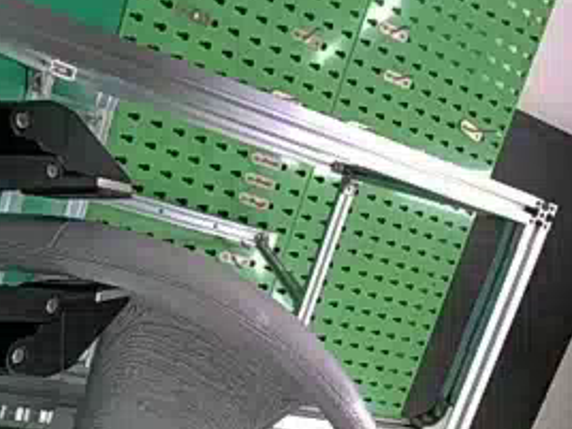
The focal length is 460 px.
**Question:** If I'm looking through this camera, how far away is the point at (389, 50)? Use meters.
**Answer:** 1.152

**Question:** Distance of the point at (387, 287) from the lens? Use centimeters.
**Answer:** 124.0

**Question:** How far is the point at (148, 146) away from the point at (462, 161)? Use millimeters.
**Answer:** 810

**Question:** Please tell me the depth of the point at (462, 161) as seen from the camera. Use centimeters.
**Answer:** 124.0

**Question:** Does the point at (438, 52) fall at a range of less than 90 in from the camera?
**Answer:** yes

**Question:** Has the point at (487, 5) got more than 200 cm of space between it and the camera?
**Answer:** no

